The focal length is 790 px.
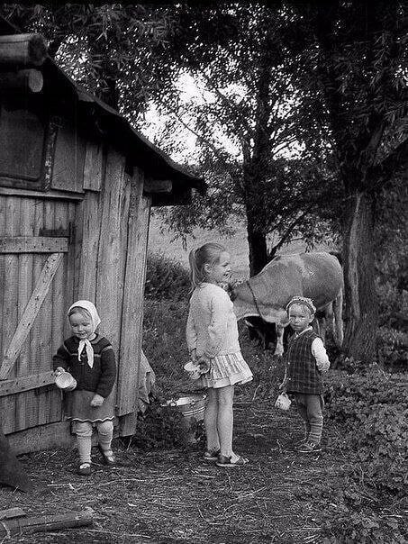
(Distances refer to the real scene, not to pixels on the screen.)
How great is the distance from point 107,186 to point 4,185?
1064mm

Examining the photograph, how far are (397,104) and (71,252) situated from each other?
5577 millimetres

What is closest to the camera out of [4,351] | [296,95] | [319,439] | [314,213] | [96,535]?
[96,535]

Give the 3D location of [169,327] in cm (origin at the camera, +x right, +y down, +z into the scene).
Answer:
(-62, 100, 1434)

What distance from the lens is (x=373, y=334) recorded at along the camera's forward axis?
12.7 metres

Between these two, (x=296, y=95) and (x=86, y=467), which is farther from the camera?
(x=296, y=95)

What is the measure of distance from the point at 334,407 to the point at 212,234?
33.4 ft

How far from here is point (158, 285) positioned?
19.4m

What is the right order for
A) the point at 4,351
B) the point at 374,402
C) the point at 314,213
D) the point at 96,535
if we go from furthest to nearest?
1. the point at 314,213
2. the point at 374,402
3. the point at 4,351
4. the point at 96,535

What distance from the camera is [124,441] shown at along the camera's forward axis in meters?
7.04

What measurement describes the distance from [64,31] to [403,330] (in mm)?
10000

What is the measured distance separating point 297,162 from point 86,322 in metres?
8.11

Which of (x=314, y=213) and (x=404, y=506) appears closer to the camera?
(x=404, y=506)

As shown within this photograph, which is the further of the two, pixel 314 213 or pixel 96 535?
pixel 314 213

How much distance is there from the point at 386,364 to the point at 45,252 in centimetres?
985

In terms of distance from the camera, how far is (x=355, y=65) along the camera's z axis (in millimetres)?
10312

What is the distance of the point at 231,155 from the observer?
13523 millimetres

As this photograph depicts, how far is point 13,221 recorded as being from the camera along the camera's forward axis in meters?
5.77

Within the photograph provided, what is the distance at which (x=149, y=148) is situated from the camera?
21.1 ft

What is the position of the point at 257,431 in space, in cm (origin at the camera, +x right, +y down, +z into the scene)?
(55, 165, 821)

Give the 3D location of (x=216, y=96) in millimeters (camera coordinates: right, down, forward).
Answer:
(209, -2906, 13164)

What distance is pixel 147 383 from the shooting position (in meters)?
7.76

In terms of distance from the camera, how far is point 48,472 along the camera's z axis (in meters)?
5.87
